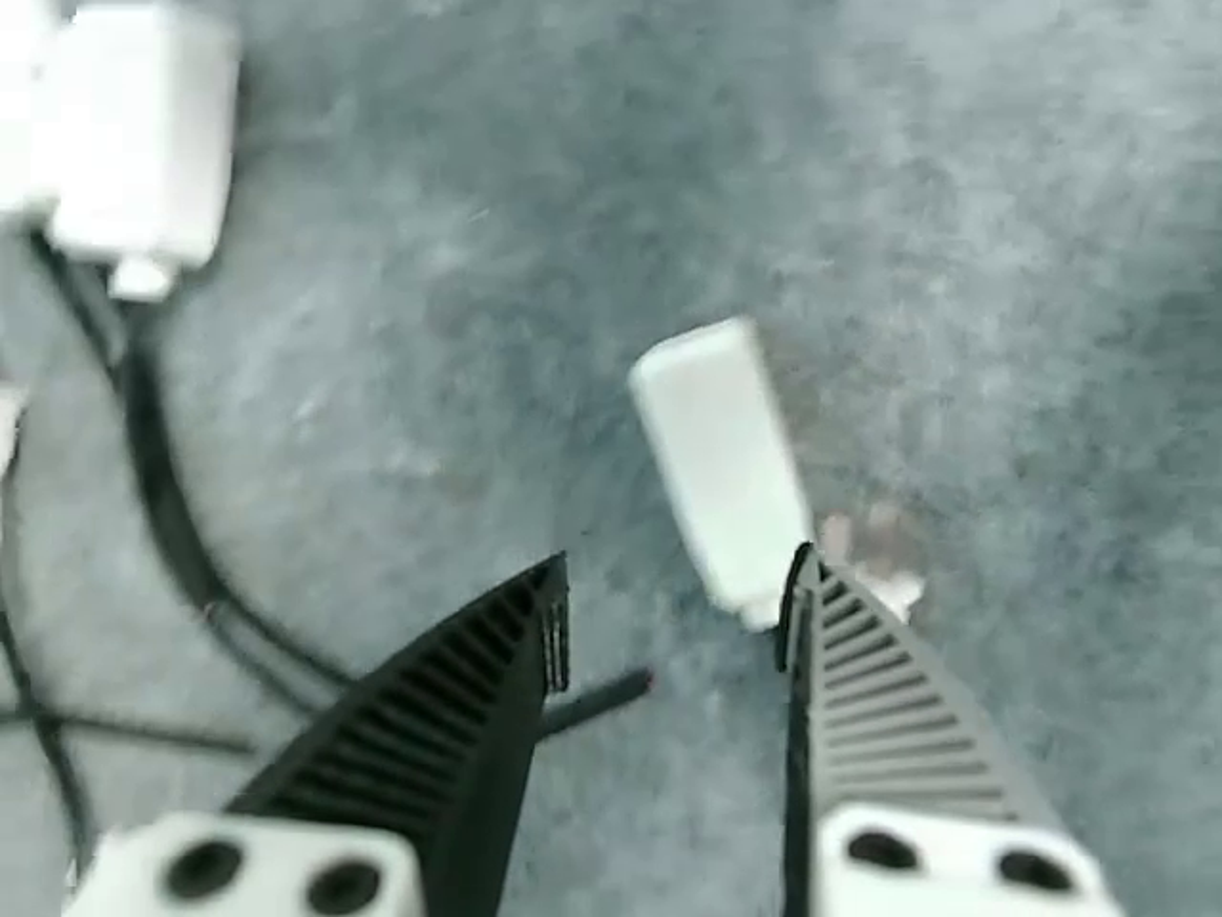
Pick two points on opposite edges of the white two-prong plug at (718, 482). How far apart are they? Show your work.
Real size ≈ 2.6 cm
Opposite edges: (670, 498), (795, 459)
Size in pixels = sqrt((795 - 670)^2 + (498 - 459)^2) = 131 px
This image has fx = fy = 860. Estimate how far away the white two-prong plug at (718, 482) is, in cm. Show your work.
Depth = focal length * real size / size in pixels = 860 * 2.6 / 131 = 17.1 cm
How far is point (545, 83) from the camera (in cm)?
17.3
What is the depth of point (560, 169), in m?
0.176
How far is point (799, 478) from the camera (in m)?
0.175
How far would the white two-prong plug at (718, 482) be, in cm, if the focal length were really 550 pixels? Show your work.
Depth = focal length * real size / size in pixels = 550 * 2.6 / 131 = 10.9 cm
